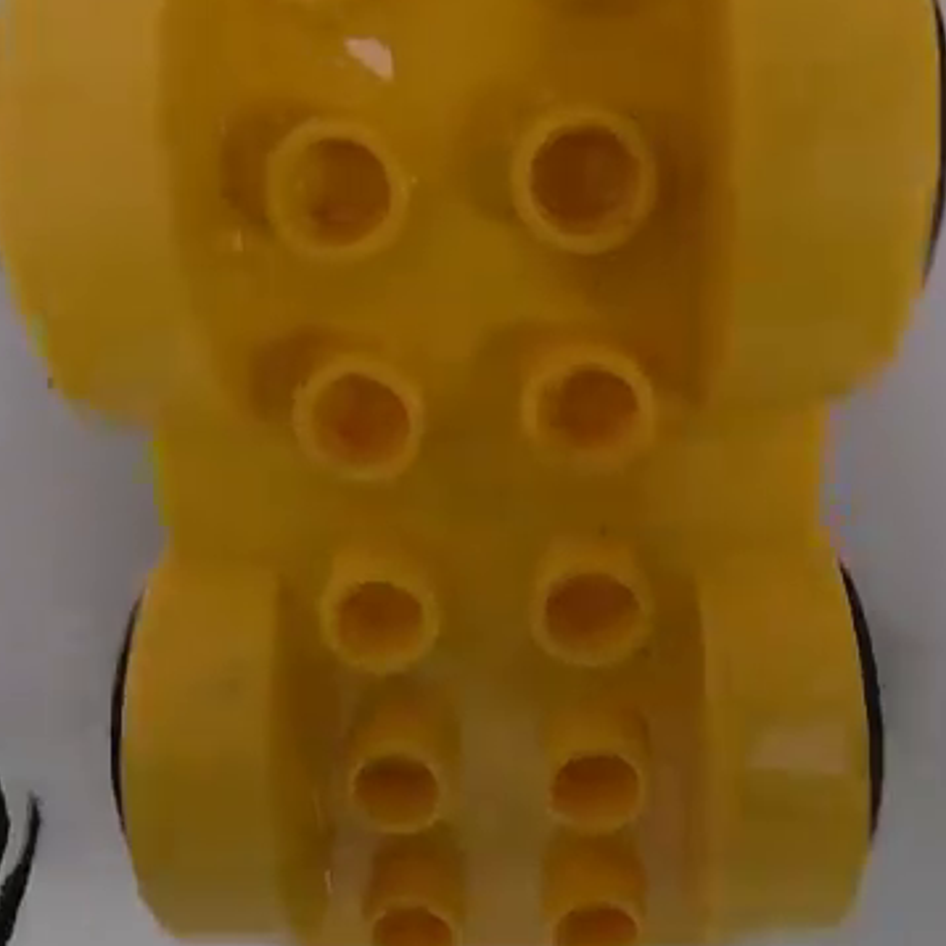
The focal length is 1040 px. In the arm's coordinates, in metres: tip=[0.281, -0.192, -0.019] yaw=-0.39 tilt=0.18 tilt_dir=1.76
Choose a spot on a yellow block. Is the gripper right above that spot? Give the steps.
Yellow block: at (461, 149)
Where the gripper would land: (498, 783)
Offset right in the image ≈ -0.001 m
Offset up in the image ≈ 0.058 m
Image right, in the arm's axes = (cos(yaw), sin(yaw)) = (cos(-0.39), sin(-0.39)) = (0.925, -0.380)
Image up, in the arm's axes = (-sin(yaw), cos(yaw)) = (0.380, 0.925)
Move = offset right · image right + offset up · image up = -0.001 · (0.925, -0.380) + 0.058 · (0.380, 0.925) = (0.021, 0.054) m
Target = tip + move = (0.281, -0.192) + (0.021, 0.054) = (0.302, -0.138) m
Length of the move = √(0.021² + 0.054²) = 0.058 m
Lined up (within 0.02 m)? 0.058 ≥ 0.02, so no
